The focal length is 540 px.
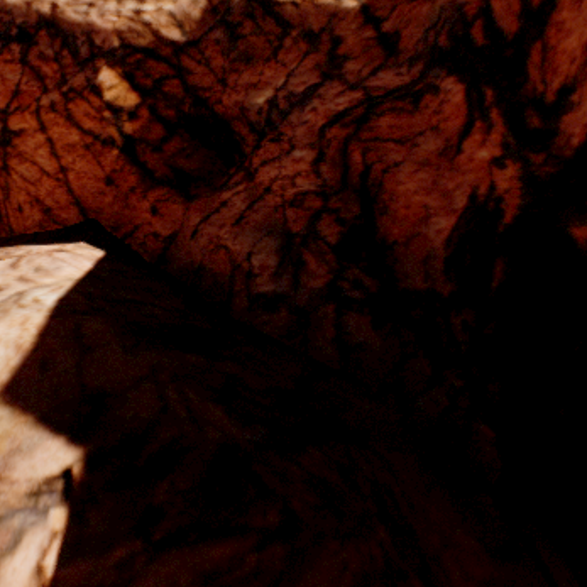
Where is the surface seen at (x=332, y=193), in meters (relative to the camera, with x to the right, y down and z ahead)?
(0.61, -1.64, 8.57)

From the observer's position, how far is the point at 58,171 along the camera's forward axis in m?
10.2

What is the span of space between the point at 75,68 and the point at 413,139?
658cm

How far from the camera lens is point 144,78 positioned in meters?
9.65

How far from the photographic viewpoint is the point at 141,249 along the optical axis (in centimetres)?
1005

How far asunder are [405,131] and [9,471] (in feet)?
21.8

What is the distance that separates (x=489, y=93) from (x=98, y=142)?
6852 millimetres

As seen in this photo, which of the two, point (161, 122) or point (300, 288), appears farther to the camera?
point (161, 122)

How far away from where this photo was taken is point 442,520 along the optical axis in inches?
213

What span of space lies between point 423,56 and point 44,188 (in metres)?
7.55

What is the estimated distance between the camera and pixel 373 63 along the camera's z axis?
8591mm

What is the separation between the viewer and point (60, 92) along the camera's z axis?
9.77 metres

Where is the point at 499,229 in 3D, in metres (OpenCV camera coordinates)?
(2.59, -0.86, 6.96)

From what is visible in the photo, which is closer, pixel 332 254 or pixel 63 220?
pixel 332 254

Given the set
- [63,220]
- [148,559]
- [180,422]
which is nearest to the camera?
[148,559]

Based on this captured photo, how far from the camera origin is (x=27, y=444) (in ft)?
17.3

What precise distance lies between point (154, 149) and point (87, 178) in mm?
1441

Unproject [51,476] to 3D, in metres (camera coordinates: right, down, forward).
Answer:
(-2.19, 1.60, 5.03)

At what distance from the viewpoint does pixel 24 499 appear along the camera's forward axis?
491 centimetres

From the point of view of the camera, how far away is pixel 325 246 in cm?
837

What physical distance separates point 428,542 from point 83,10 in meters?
10.5

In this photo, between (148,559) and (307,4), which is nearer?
(148,559)

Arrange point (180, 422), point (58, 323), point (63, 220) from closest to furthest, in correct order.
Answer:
point (180, 422)
point (58, 323)
point (63, 220)
